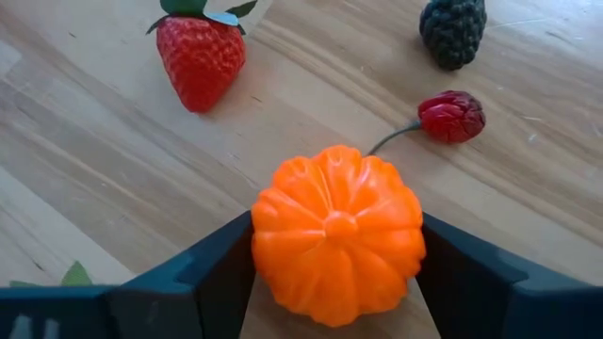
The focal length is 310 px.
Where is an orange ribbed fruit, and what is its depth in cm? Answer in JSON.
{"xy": [336, 247], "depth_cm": 8.0}
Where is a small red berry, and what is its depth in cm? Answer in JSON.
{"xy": [452, 115], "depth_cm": 10.3}
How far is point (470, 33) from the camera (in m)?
0.109
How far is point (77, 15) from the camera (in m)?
0.145
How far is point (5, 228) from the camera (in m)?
0.128
